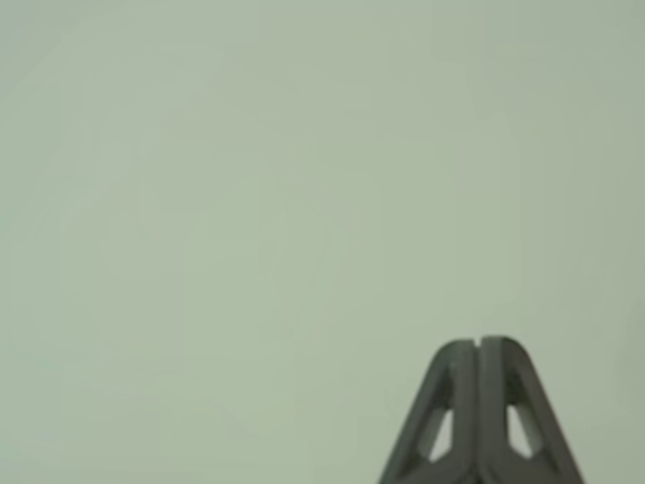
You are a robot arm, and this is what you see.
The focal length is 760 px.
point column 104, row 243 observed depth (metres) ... 0.635
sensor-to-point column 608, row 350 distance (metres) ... 0.627
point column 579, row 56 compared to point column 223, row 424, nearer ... point column 579, row 56
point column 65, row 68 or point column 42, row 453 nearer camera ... point column 65, row 68
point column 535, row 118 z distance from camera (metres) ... 0.554
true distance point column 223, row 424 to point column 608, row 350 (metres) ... 0.347
